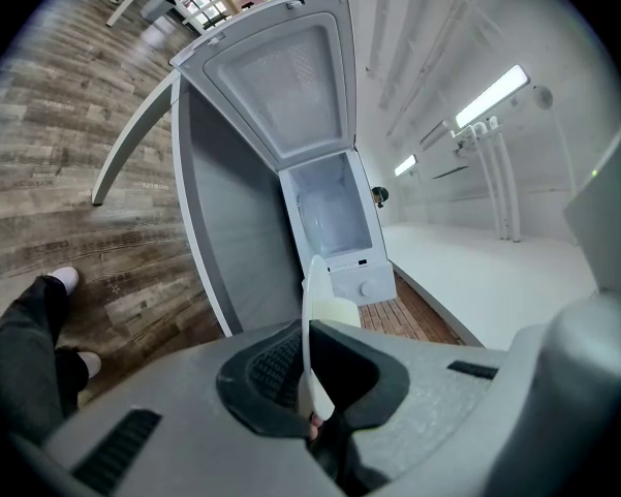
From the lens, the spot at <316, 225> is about 68.0 cm away.
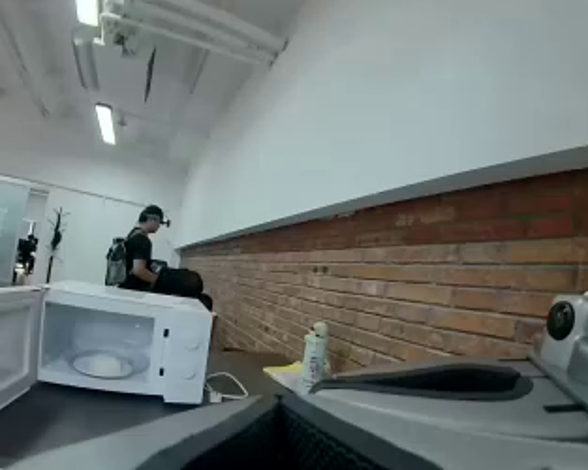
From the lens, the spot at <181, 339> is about 64.2 cm away.
